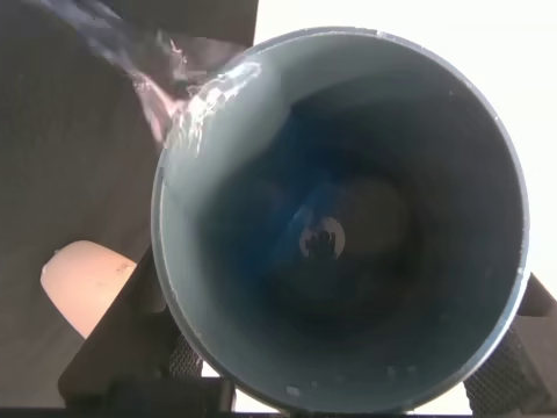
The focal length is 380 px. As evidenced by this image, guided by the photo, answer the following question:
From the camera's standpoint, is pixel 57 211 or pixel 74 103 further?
pixel 57 211

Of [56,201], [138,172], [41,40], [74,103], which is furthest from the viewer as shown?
[138,172]

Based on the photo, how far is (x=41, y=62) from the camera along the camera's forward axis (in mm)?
215

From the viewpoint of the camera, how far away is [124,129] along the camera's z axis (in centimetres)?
30.8

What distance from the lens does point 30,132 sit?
0.771 feet

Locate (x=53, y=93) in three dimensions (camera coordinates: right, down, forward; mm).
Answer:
(-136, -70, 234)

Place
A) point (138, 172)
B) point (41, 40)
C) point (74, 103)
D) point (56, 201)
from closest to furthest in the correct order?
point (41, 40) < point (74, 103) < point (56, 201) < point (138, 172)

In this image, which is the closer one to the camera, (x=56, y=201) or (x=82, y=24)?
(x=82, y=24)

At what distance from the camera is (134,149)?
335mm

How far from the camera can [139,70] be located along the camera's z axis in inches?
11.16

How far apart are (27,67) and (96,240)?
19.3cm

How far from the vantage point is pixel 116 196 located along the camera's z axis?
353 millimetres

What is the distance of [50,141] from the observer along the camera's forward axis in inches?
9.90

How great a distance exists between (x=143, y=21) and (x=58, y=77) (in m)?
0.070

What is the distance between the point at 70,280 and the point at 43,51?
19.0 cm

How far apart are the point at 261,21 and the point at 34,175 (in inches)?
10.33

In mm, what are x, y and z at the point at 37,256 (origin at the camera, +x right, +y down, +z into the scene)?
(-191, 37, 306)

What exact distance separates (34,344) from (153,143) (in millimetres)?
230

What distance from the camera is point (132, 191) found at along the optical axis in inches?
14.64

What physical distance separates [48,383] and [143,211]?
0.240 meters

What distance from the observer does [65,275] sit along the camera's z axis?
1.069 feet

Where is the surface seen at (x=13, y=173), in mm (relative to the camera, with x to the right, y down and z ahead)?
(-165, -22, 242)
